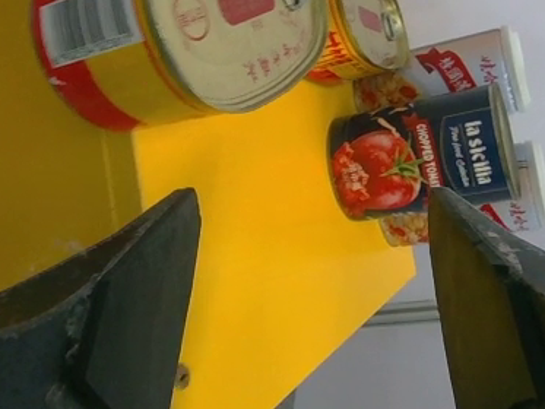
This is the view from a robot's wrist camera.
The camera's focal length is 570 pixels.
Measured along the approach axis, the fingertips are short of the tin near <189, 15> by 5.2 centimeters.
In the gripper's forward direction, the gap from the tips to the dark can measures 12.7 centimeters.
The dark can lies to the gripper's right.
Relative to the end effector, the tin near <189, 15> falls on the left.
